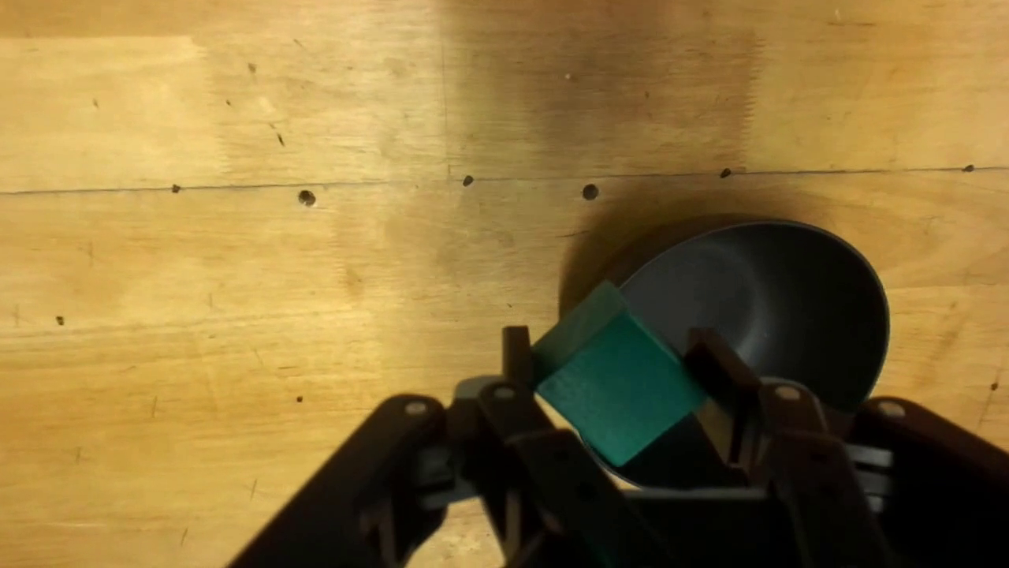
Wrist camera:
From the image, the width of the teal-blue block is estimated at four centimetres.
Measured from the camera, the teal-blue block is fifteen centimetres away.
